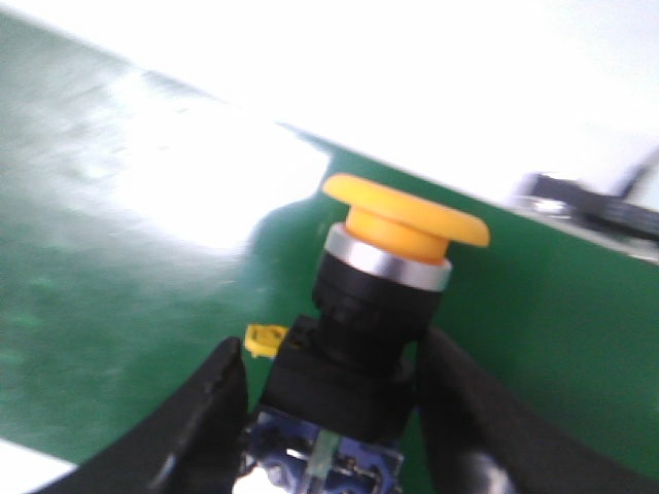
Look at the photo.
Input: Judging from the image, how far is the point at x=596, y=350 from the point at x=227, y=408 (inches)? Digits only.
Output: 6.9
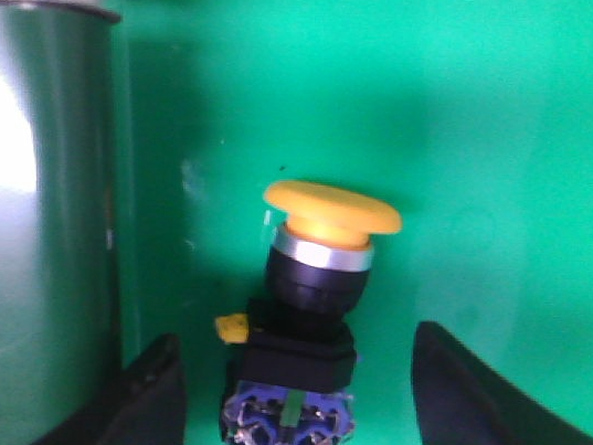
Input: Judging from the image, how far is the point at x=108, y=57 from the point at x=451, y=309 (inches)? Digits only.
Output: 4.5
